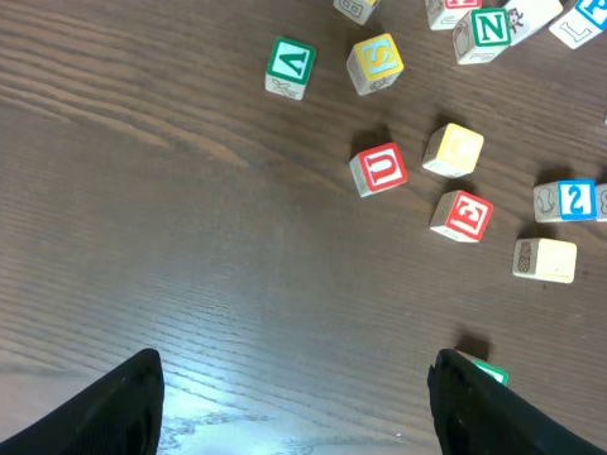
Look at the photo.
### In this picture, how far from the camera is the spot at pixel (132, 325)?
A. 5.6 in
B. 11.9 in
B.

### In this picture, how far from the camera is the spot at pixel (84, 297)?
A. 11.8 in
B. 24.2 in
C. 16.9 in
A.

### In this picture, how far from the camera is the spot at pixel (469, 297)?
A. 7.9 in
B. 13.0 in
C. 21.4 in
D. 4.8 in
B.

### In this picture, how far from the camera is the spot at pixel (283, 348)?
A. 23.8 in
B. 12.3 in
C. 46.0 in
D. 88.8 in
B.

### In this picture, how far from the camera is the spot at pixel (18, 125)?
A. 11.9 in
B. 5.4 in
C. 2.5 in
A.

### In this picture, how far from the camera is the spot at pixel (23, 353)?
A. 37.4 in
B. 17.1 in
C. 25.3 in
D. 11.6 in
D.

